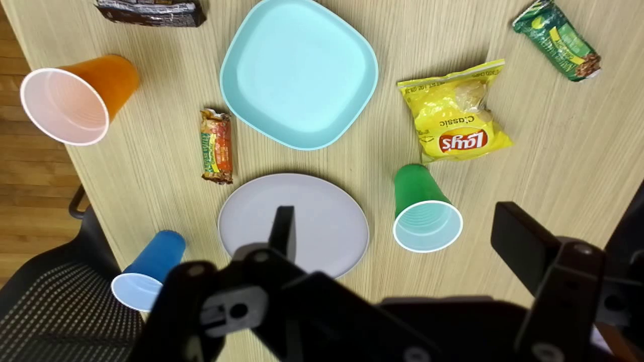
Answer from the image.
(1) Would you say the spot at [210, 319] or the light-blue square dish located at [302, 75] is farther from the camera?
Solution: The light-blue square dish located at [302, 75].
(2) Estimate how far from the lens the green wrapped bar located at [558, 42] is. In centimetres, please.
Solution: Around 45.2cm.
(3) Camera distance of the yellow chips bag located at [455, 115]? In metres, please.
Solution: Around 0.478m.
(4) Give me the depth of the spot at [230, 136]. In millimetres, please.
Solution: Around 547mm.
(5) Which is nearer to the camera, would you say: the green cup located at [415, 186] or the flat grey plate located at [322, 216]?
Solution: The green cup.
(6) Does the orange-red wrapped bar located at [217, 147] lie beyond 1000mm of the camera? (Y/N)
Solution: N.
